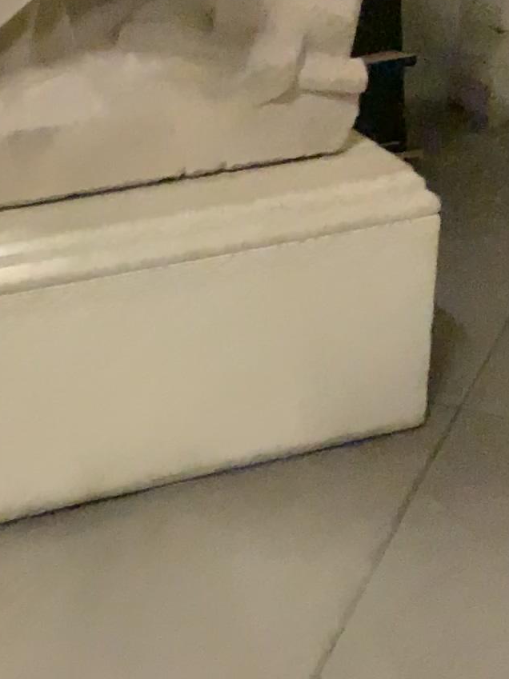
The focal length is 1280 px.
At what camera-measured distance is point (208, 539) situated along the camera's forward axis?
2.09 m

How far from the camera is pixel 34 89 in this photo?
200 centimetres

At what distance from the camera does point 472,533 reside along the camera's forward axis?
2.10 metres

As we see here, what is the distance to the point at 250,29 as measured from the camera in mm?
2124

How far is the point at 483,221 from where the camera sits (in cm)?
325

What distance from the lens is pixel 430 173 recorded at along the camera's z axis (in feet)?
11.7

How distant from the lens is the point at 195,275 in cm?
207

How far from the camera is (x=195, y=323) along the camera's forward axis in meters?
2.11

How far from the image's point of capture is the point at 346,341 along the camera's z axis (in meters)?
2.24
